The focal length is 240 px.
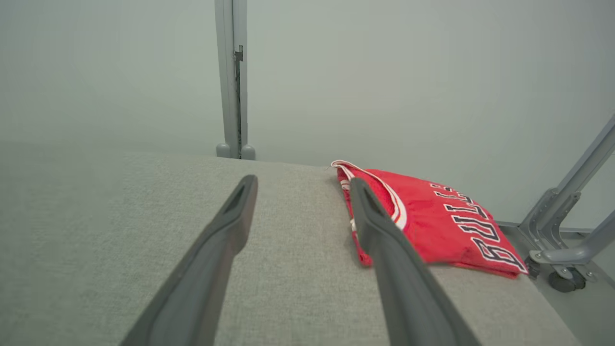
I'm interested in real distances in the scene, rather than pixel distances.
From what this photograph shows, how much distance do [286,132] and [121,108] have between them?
17.20 inches

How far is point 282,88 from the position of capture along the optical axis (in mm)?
580

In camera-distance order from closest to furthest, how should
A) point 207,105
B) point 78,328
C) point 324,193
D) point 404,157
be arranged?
point 78,328 < point 324,193 < point 207,105 < point 404,157

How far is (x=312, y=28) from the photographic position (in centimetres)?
50.8

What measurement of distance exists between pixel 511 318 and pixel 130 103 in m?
0.82

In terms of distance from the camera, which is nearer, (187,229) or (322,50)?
(187,229)

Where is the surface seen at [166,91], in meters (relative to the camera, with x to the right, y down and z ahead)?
(-0.351, -0.198, 0.584)

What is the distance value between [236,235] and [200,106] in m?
0.61

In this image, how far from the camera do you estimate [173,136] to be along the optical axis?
65.0cm

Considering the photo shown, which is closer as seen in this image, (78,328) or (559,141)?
(78,328)

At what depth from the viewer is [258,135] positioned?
0.65 metres

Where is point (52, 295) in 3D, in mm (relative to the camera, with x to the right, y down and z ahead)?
(-199, 98, 171)

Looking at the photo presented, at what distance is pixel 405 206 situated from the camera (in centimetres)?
28.8

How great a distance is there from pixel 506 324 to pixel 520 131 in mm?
635

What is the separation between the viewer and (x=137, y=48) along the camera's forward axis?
0.53m

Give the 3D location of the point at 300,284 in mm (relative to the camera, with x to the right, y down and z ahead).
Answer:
(-5, 103, 209)

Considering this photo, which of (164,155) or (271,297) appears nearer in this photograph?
(271,297)

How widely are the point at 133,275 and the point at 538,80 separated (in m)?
0.86

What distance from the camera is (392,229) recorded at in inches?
3.04

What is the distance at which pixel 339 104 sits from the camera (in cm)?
60.0

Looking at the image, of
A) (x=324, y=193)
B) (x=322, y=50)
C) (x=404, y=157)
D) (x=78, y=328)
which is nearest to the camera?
(x=78, y=328)

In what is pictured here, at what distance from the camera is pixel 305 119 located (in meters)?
0.62

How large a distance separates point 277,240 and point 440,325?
0.21 metres
